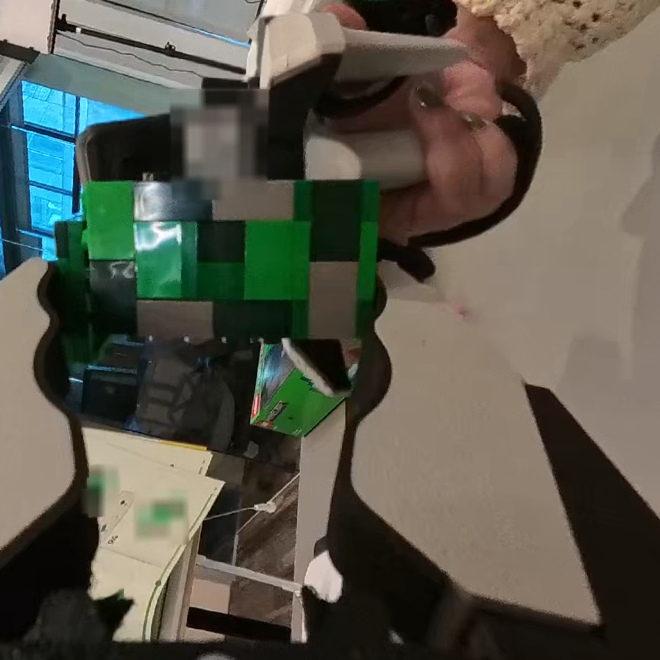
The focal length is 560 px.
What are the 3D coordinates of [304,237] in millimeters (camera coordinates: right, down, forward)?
(-6, -19, 113)

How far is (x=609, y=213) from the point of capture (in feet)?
1.20

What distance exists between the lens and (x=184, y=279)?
11.1 cm

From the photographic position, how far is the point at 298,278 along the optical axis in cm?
11.4

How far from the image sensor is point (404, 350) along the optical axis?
0.10 meters

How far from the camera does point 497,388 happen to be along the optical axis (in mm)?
97

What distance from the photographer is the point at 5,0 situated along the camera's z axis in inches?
66.88

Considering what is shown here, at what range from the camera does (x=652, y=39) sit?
36.6 cm

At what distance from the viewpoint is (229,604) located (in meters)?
3.64

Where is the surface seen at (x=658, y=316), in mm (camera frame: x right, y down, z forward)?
(154, -9, 318)

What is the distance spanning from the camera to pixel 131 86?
4119 millimetres
